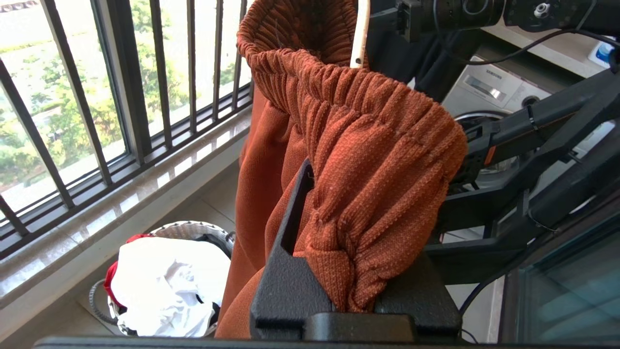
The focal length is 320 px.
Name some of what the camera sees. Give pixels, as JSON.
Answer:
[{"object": "washing machine", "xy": [489, 85]}, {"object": "garment", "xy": [339, 97]}, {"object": "laundry basket", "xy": [193, 227]}]

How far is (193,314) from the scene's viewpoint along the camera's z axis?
884 millimetres

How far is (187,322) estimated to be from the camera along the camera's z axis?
0.872 m

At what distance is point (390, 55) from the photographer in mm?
815
